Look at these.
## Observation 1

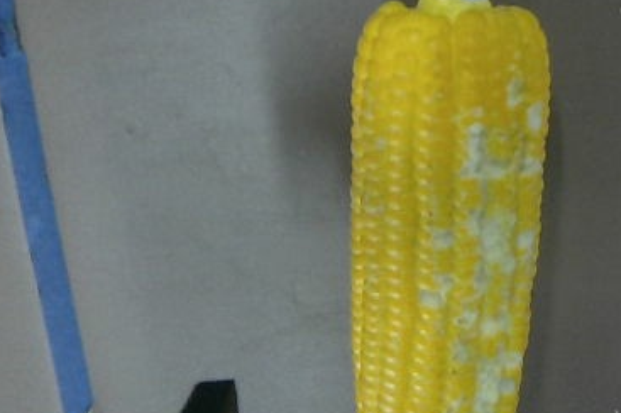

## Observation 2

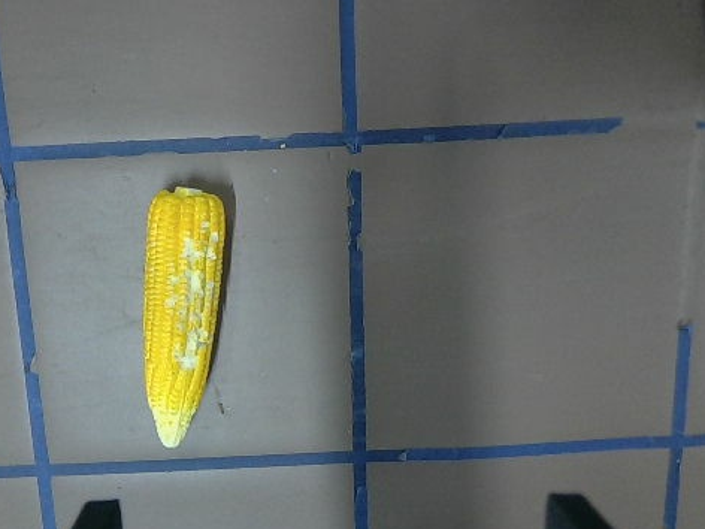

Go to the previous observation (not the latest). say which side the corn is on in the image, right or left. right
